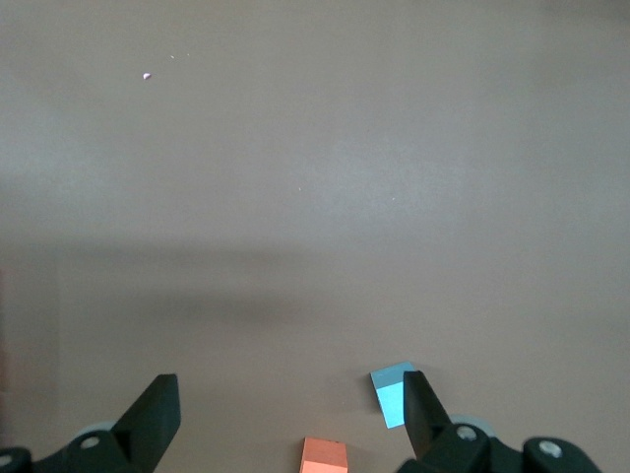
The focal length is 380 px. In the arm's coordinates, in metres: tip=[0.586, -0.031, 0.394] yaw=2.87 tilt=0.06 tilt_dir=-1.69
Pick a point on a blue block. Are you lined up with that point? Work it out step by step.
Blue block: at (388, 378)
Spot straight below the gripper: (310, 263)
Gap right in the image: about 0.111 m
Gap up in the image: about -0.162 m
Image right, in the arm's axes = (cos(yaw), sin(yaw)) = (cos(2.87), sin(2.87)) = (-0.963, 0.268)
Image up, in the arm's axes = (-sin(yaw), cos(yaw)) = (-0.268, -0.963)
Move = gap right * image right + gap up * image up = 0.111 * (-0.963, 0.268) + (-0.162) * (-0.268, -0.963) = (-0.063, 0.186) m
Goal = tip + move = (0.586, -0.031) + (-0.063, 0.186) = (0.523, 0.155) m
Distance to move = sqrt((-0.063)^2 + 0.186^2) = 0.196 m
Lined up (within 0.02 m)? 0.196 >= 0.02, so no
